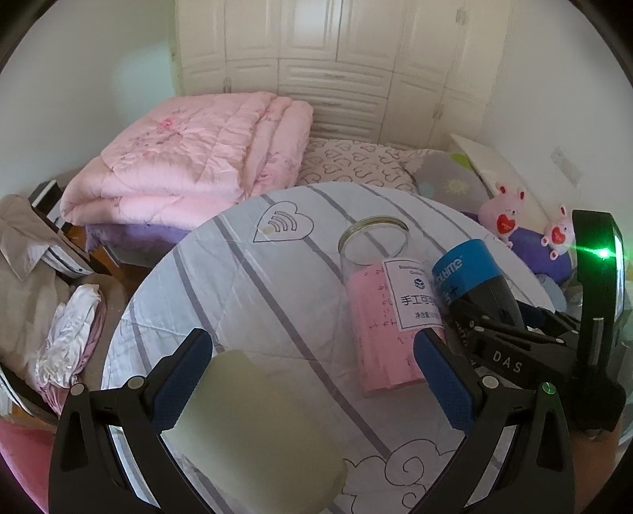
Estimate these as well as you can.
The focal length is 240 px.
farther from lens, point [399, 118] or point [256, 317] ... point [399, 118]
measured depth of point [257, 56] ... 120.6 cm
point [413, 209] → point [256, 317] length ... 23.5 cm
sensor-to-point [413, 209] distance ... 29.6 cm
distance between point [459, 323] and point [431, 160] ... 110.2 cm
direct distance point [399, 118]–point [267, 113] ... 105.2 cm
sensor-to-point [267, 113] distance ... 95.6 cm
